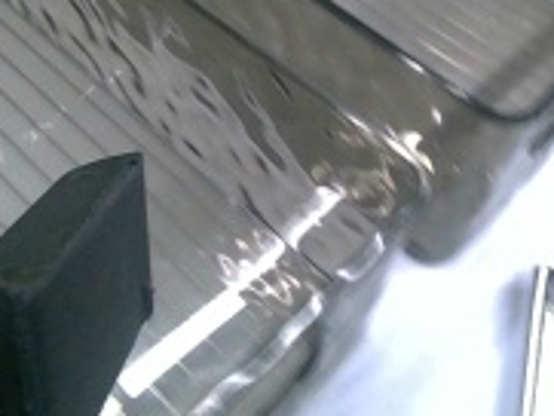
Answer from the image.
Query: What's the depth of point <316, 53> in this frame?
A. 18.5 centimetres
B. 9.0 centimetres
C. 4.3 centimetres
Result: A
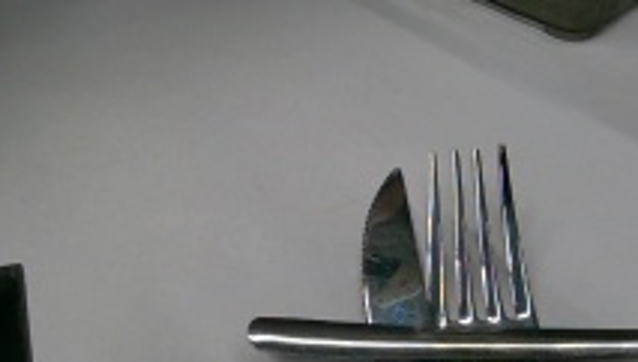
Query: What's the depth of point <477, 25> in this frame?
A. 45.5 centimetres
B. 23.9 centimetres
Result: B
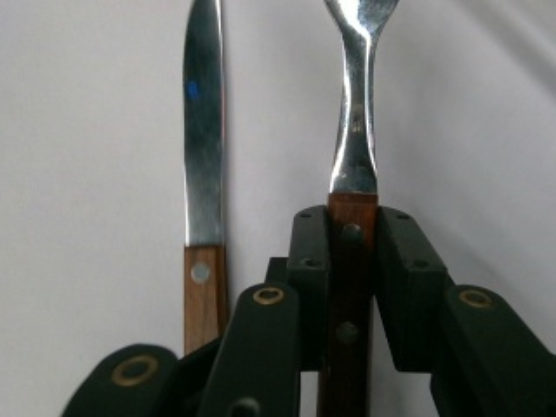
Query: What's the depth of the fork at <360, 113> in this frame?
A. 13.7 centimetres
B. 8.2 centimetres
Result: B
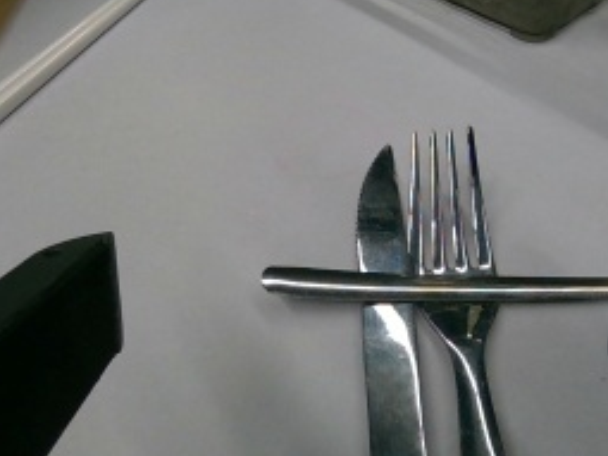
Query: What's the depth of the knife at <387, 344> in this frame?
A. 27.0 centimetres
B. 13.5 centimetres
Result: B
